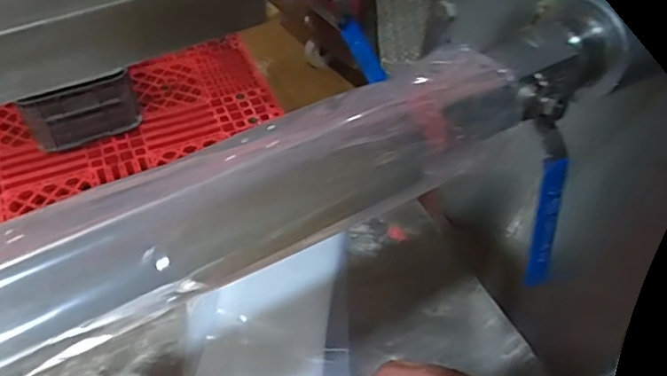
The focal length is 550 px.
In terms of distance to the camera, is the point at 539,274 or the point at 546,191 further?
the point at 539,274

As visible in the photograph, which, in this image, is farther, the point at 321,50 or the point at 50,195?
the point at 321,50

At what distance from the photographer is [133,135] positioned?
1871mm

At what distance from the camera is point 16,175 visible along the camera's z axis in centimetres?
175.5

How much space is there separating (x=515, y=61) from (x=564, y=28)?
0.202 ft

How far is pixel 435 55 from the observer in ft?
1.638

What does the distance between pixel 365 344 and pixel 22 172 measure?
1388 millimetres

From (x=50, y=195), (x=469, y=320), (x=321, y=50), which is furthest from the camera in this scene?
(x=321, y=50)

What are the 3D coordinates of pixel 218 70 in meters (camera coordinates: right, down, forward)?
(-0.430, -0.440, 2.076)

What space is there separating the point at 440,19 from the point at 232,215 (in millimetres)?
394

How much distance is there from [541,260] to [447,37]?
28.8cm

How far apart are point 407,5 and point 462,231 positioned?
0.905m

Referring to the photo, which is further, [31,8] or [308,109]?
[31,8]

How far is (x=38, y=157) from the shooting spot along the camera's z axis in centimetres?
179.3

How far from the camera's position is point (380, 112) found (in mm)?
426

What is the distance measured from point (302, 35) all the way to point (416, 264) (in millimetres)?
1519

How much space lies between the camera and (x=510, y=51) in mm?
543

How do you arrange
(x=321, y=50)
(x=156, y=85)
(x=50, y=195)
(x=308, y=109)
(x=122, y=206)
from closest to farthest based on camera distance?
(x=122, y=206)
(x=308, y=109)
(x=50, y=195)
(x=156, y=85)
(x=321, y=50)

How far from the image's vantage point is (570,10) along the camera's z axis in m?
0.546

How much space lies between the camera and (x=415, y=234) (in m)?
1.007

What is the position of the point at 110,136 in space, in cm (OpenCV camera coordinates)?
(-75.2, -17.5, 186.9)

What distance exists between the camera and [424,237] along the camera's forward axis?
1017mm

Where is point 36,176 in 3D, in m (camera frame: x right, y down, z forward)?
(-0.936, -0.035, 1.747)
